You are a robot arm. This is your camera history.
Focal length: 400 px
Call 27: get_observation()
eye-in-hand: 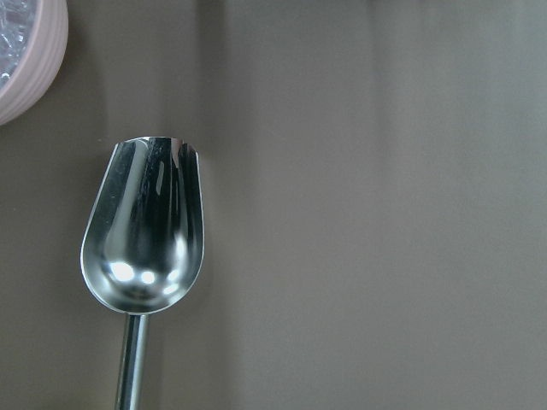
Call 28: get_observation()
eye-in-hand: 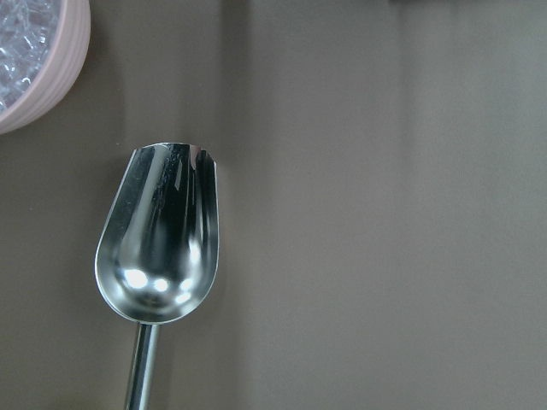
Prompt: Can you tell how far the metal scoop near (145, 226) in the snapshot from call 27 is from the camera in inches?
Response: 12.9

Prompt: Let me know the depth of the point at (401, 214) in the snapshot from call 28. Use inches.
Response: 13.5

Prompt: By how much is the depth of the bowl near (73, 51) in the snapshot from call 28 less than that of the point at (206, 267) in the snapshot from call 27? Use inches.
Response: 3.3

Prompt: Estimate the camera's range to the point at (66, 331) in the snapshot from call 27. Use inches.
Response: 14.3

